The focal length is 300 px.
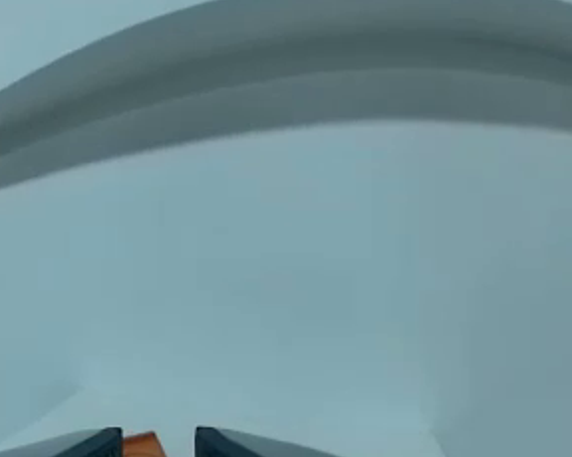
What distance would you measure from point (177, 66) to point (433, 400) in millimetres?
768

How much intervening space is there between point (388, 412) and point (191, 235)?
1.622 ft

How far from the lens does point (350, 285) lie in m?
0.521

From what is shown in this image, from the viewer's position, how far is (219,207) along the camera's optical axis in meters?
0.527

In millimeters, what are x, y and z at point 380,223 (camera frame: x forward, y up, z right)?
(518, 10, 153)

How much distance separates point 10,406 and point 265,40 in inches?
45.88

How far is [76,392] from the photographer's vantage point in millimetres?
537

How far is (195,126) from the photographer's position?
52.9 cm

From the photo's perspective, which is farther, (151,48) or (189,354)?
(189,354)

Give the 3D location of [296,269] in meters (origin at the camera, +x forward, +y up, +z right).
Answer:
(0.523, -0.068, 0.020)

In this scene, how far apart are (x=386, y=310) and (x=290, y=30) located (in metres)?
0.476

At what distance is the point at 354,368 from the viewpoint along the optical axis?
52.5 centimetres

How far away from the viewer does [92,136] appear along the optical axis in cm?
53.5

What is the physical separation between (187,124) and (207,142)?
5.3 cm

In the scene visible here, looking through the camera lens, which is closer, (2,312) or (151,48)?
(151,48)

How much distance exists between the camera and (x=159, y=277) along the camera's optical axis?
0.530m

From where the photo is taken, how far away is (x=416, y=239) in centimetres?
51.7

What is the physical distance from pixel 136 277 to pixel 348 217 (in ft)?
1.330

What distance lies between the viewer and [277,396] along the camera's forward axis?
531 millimetres

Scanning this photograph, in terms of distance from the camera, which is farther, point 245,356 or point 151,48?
point 245,356

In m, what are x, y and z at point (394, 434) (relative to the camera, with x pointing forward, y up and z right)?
(0.511, -0.365, 0.231)
